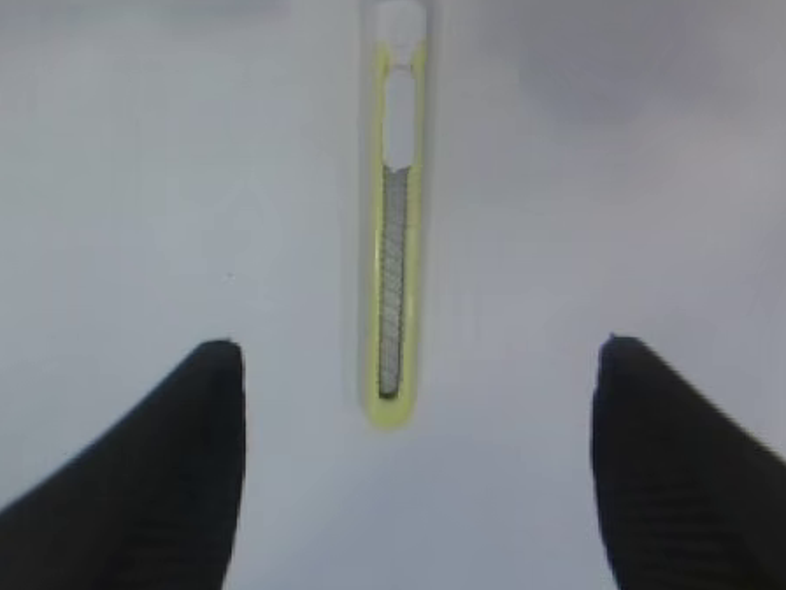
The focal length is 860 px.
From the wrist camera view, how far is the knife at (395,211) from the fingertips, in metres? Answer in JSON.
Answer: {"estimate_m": 0.137}
